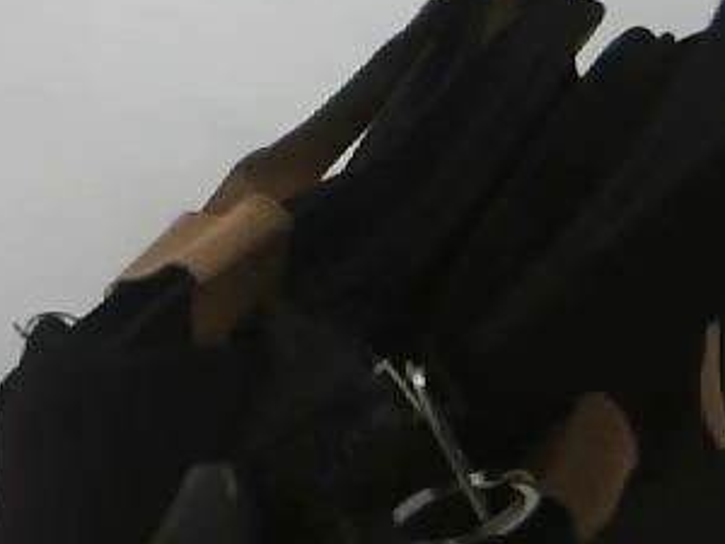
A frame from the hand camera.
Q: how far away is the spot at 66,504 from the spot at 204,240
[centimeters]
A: 6.3 centimeters.
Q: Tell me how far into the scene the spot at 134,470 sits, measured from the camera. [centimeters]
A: 23.8 centimeters.
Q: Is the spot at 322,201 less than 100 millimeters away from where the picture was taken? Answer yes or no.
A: No.
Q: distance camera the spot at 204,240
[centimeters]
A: 25.2 centimeters.
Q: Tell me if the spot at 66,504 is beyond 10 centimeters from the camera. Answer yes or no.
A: Yes.
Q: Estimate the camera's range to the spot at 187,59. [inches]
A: 21.9 inches.
